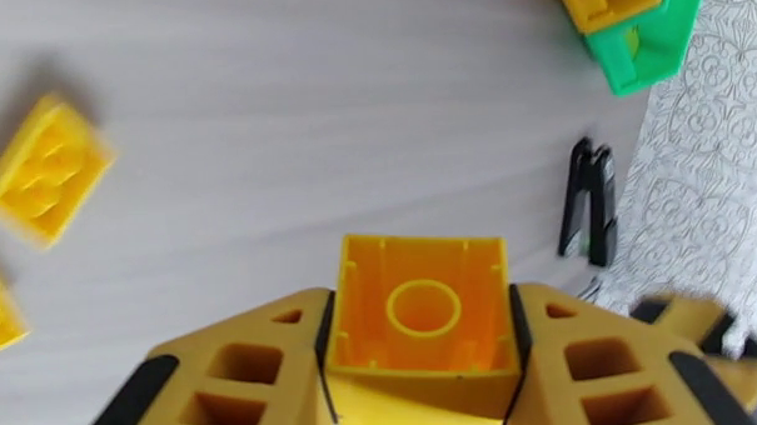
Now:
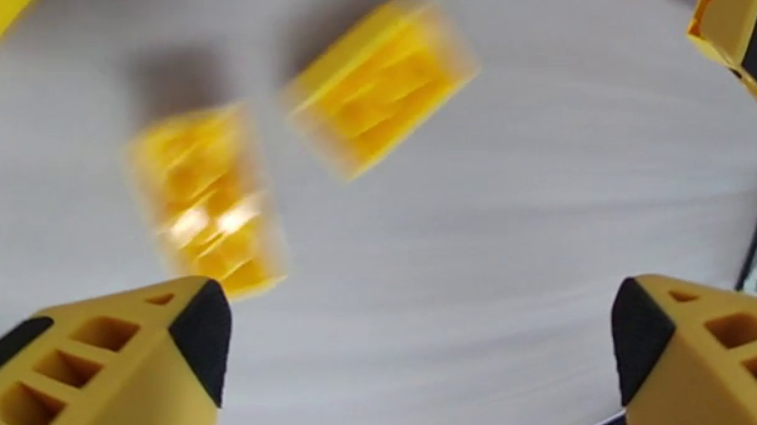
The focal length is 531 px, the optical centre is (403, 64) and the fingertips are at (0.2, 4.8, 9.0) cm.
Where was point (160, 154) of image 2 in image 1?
out of view
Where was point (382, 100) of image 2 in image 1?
[48, 186]
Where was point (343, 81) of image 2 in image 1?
[14, 177]
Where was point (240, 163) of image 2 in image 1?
out of view
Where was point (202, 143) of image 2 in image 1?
out of view
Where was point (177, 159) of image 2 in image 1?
out of view
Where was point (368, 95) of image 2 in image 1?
[37, 184]
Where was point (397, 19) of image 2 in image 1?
[41, 118]
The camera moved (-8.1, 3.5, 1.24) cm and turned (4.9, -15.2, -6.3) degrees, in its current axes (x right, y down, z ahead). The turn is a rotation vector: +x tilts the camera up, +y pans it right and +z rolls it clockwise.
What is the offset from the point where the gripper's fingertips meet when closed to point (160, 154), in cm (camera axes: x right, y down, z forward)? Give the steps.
Match in image 1: out of view, so can't triangulate
Estimated depth ~ 13.2 cm
Right of the camera ~ -6.7 cm
Down from the camera ~ 2.5 cm
From the fingertips = (right, down, depth) - fingertips = (-6.7, 2.5, 13.2) - (0.2, 4.8, 9.0) = (-6.9, -2.3, 4.2) cm
Between the fingers? no
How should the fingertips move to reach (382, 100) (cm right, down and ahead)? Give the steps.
Match in image 1: (48, 186)
Lens distortion: too large to triangulate
Estimated depth ~ 16.2 cm
Right of the camera = (x - centre x) * depth / focal length = (382 - 403) * 16.2 / 531 = -0.6 cm
Down from the camera = (y - centre y) * depth / focal length = (100 - 64) * 16.2 / 531 = 1.1 cm
From the fingertips = (right, down, depth) - fingertips = (-0.6, 1.1, 16.2) - (0.2, 4.8, 9.0) = (-0.8, -3.7, 7.2) cm
Between the fingers? no
